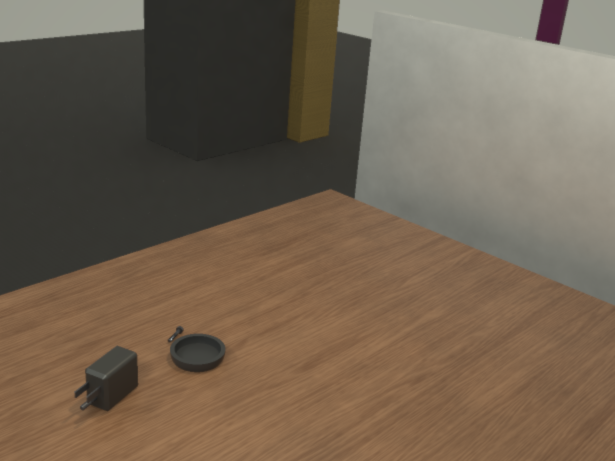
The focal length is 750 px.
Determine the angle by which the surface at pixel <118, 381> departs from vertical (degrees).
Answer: 0°.
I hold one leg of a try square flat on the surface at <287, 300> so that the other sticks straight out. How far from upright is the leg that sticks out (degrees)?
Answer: 0°.
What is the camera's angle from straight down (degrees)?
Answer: 66°.
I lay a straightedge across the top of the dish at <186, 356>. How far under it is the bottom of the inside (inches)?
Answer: 0.3 inches.
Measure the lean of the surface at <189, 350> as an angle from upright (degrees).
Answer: 89°.
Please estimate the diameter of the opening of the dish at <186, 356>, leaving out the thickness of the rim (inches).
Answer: 1.8 inches.
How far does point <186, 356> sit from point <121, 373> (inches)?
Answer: 3.5 inches.
